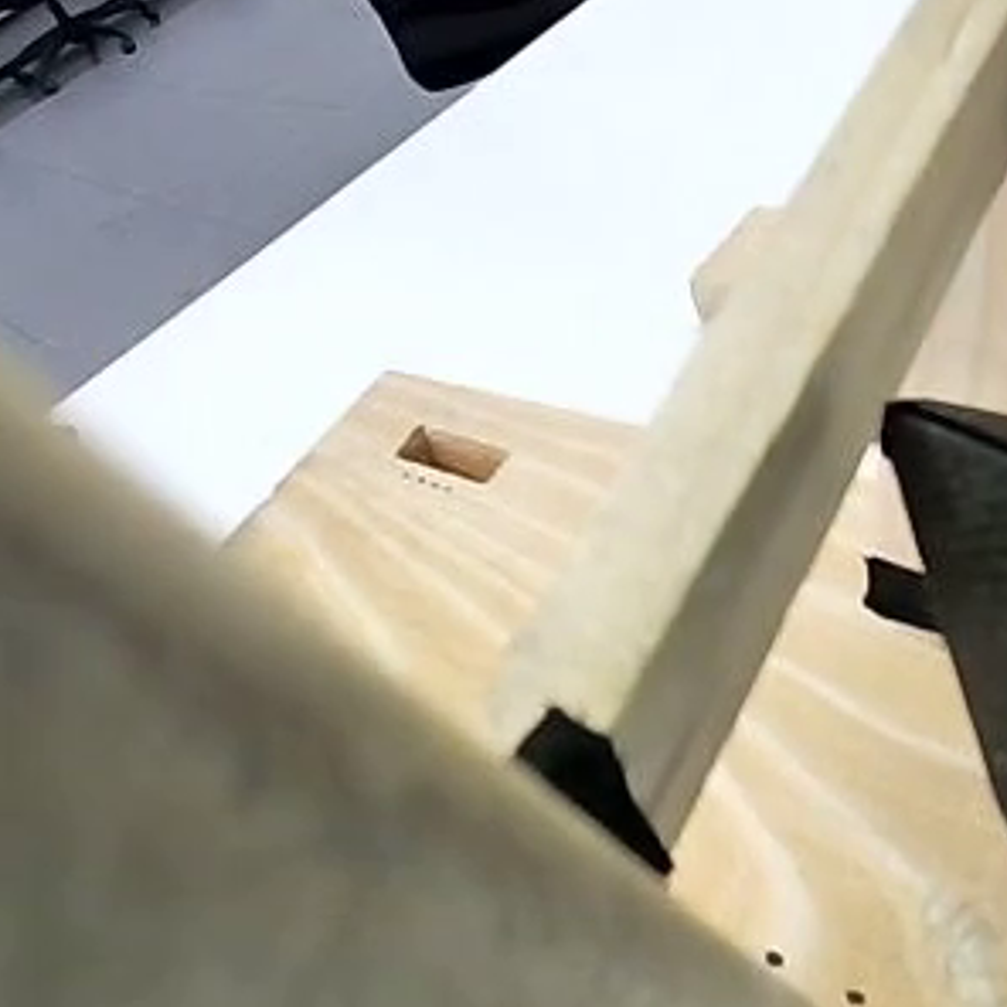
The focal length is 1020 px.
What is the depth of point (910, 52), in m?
0.10
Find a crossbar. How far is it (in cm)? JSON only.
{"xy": [824, 382], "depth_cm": 8.2}
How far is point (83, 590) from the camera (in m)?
0.04
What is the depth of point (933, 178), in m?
0.09
